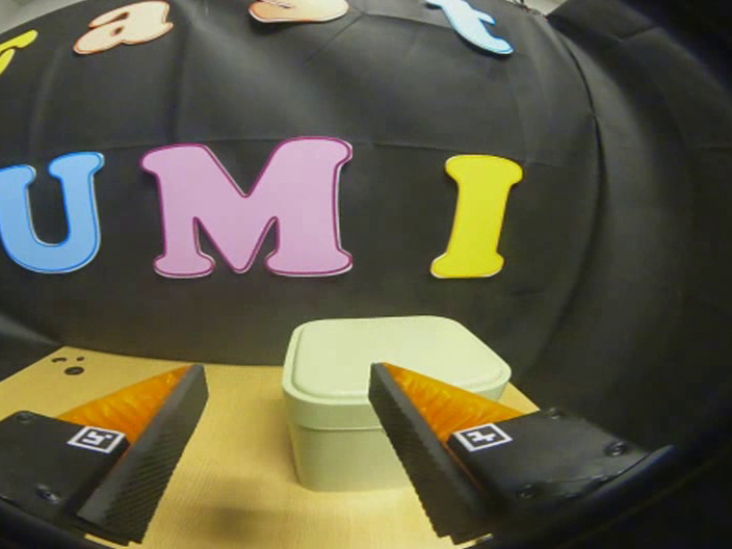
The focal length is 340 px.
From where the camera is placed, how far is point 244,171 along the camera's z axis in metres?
0.479

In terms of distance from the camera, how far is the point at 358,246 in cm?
58.4

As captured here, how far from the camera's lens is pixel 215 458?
0.417 m

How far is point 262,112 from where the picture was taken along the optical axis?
453 mm

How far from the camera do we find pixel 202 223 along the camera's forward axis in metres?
0.495

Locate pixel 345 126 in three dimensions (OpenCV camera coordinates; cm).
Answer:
(-2.2, -27.4, 49.1)

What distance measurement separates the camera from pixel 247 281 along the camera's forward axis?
56.7 centimetres

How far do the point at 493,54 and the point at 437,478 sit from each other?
0.752m

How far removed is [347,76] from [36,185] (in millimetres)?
649

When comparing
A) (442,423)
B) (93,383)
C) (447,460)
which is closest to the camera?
(447,460)

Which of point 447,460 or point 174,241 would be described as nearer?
point 447,460

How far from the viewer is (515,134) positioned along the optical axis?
56.3 centimetres

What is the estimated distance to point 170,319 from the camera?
1.872 feet

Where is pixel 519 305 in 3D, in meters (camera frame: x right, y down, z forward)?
(0.385, 0.090, 0.752)

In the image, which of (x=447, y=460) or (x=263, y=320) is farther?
(x=263, y=320)

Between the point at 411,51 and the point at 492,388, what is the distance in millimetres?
596

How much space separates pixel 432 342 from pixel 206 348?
493 mm
